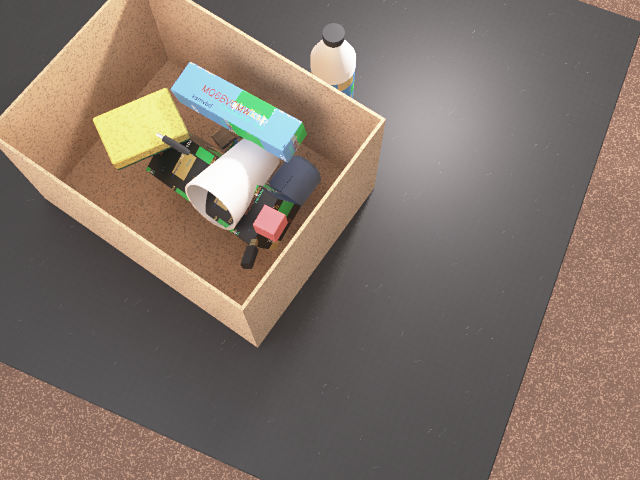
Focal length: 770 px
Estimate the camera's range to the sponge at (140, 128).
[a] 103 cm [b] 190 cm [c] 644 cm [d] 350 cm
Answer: a
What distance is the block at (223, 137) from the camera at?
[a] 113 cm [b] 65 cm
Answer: a
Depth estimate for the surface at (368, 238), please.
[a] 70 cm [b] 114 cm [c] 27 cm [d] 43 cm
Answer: b
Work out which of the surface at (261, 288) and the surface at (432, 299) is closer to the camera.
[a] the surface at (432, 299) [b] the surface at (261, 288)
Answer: b
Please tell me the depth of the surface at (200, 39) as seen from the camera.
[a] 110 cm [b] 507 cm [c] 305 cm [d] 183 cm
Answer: a
